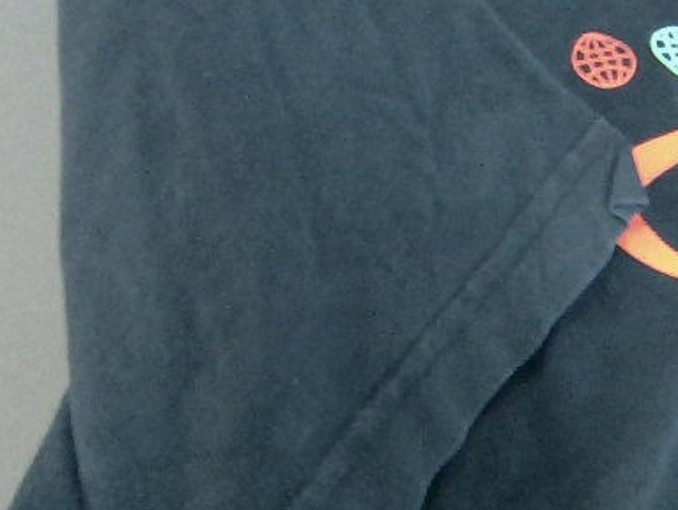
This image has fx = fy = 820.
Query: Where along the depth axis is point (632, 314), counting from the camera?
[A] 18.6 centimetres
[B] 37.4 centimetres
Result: [A]
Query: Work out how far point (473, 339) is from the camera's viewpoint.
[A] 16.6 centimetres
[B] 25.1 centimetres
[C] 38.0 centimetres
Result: [A]
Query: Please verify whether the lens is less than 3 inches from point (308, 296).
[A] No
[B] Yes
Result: [A]
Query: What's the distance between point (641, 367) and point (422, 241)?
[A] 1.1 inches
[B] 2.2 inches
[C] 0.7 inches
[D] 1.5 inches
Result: [B]
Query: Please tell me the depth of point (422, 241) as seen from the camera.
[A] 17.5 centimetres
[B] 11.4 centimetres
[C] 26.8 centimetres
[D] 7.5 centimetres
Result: [A]
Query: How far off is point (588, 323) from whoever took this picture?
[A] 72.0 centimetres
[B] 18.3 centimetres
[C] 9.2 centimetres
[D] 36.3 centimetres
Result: [B]
